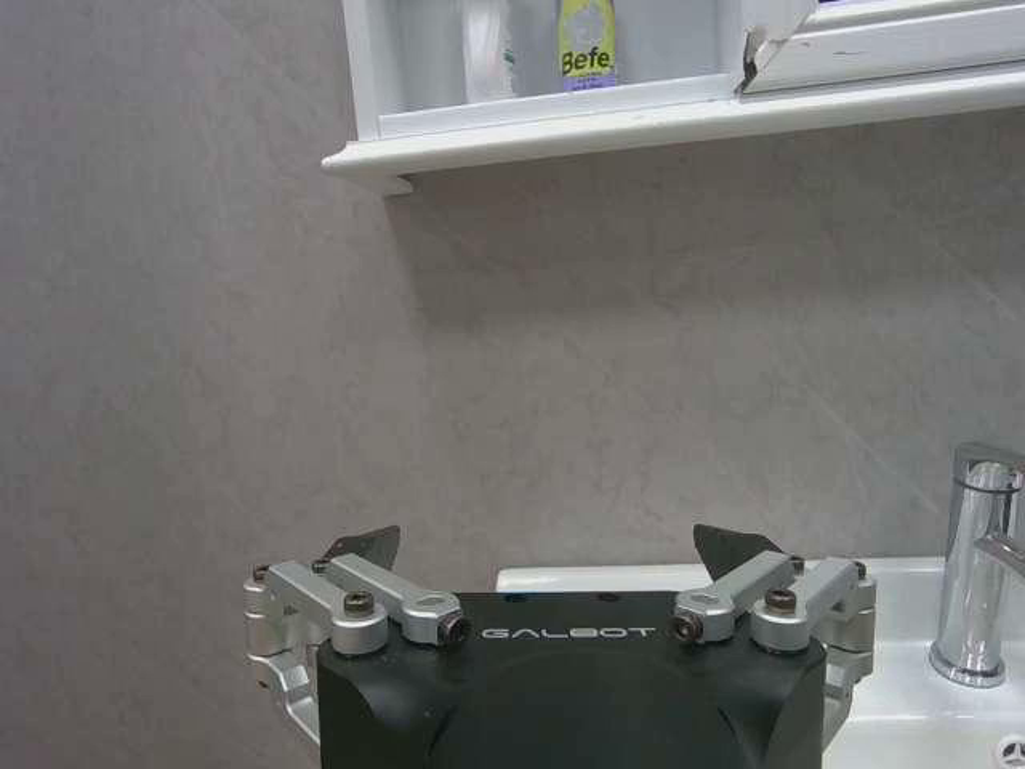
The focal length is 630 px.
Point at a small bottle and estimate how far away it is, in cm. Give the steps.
Location: (578, 63)
Opposite edges: (559, 45), (614, 45)
Apparent span = 614 - 559 = 55 px
True span ≈ 4.1 cm
Depth = focal length * true span / apparent span = 630 * 4.1 / 55 = 47.0 cm
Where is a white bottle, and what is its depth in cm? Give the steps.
Location: (489, 56)
Opposite edges: (463, 51), (511, 49)
Apparent span = sqrt((511 - 463)^2 + (51 - 49)^2) = 48 px
True span ≈ 3.6 cm
Depth = focal length * true span / apparent span = 630 * 3.6 / 48 = 47.2 cm
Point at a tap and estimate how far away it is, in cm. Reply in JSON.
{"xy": [984, 548], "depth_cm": 46.4}
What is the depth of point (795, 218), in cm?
52.9
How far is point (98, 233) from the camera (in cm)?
61.9
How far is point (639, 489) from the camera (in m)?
0.591
